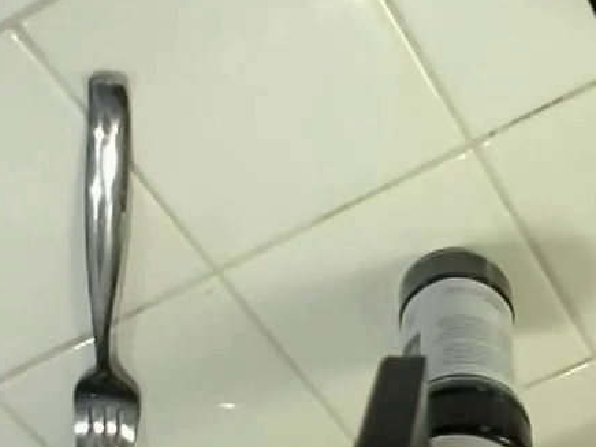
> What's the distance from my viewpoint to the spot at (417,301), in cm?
36.6 cm
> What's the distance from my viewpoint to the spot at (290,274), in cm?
39.5 cm
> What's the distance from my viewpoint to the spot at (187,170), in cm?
37.7 cm
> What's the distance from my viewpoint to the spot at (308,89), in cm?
35.7 cm
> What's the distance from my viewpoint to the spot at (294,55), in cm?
35.1 cm
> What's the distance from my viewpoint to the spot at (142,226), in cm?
39.1 cm
